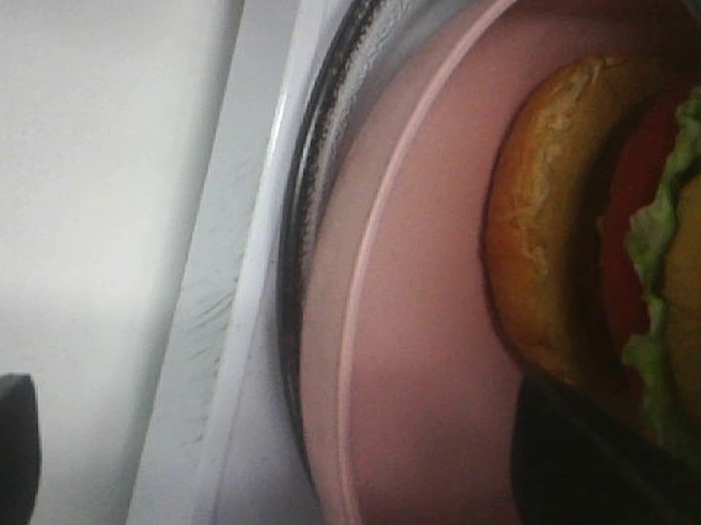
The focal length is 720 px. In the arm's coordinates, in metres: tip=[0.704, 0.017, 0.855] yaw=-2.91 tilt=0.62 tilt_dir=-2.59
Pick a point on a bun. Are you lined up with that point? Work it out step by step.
Bun: at (553, 148)
Where the gripper would land if lowered straight down: (59, 288)
Gap right in the picture: about 0.115 m
Gap up in the picture: about 0.041 m
Picture right, in the arm's axes = (cos(yaw), sin(yaw)) = (cos(-2.91), sin(-2.91)) = (-0.973, -0.230)
Picture up, in the arm's axes = (-sin(yaw), cos(yaw)) = (0.230, -0.973)
Move = gap right * picture right + gap up * picture up = 0.115 * (-0.973, -0.230) + 0.041 * (0.230, -0.973) = (-0.102, -0.066) m
Target = tip + move = (0.704, 0.017) + (-0.102, -0.066) = (0.602, -0.049) m
Distance to move = sqrt((-0.102)^2 + (-0.066)^2) = 0.121 m
Lined up (within 0.02 m)? 0.121 >= 0.02, so no
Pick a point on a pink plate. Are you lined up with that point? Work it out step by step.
Pink plate: at (411, 379)
Where the gripper would land if lowered straight down: (59, 288)
Gap right in the picture: about 0.083 m
Gap up in the picture: about -0.027 m
Picture right, in the arm's axes = (cos(yaw), sin(yaw)) = (cos(-2.91), sin(-2.91)) = (-0.973, -0.230)
Picture up, in the arm's axes = (-sin(yaw), cos(yaw)) = (0.230, -0.973)
Move = gap right * picture right + gap up * picture up = 0.083 * (-0.973, -0.230) + (-0.027) * (0.230, -0.973) = (-0.087, 0.007) m
Target = tip + move = (0.704, 0.017) + (-0.087, 0.007) = (0.617, 0.024) m
Distance to move = sqrt((-0.087)^2 + 0.007^2) = 0.087 m
Lined up (within 0.02 m)? 0.087 >= 0.02, so no
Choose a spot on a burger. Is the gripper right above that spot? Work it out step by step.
Burger: at (615, 228)
Where the gripper would land if lowered straight down: (59, 288)
Gap right in the picture: about 0.107 m
Gap up in the picture: about 0.022 m
Picture right, in the arm's axes = (cos(yaw), sin(yaw)) = (cos(-2.91), sin(-2.91)) = (-0.973, -0.230)
Picture up, in the arm's axes = (-sin(yaw), cos(yaw)) = (0.230, -0.973)
Move = gap right * picture right + gap up * picture up = 0.107 * (-0.973, -0.230) + 0.022 * (0.230, -0.973) = (-0.099, -0.046) m
Target = tip + move = (0.704, 0.017) + (-0.099, -0.046) = (0.605, -0.029) m
Distance to move = sqrt((-0.099)^2 + (-0.046)^2) = 0.109 m
Lined up (within 0.02 m)? 0.109 >= 0.02, so no
